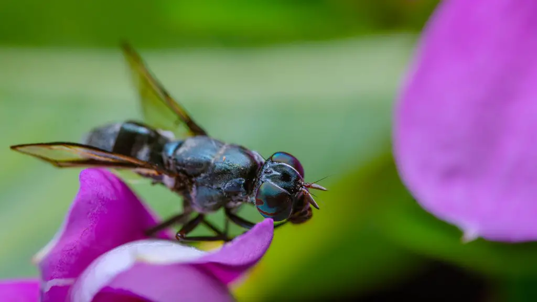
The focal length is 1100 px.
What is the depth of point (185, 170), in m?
0.039
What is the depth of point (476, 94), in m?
0.040
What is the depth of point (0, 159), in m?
0.053
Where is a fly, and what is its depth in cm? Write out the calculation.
Location: (186, 163)
Edges: (13, 146), (318, 208)
Size in pixels = sqrt((318 - 13)^2 + (208 - 146)^2) = 311 px
True size: about 1.1 cm
Depth = focal length * true size / size in pixels = 1100 * 1.1 / 311 = 3.9 cm
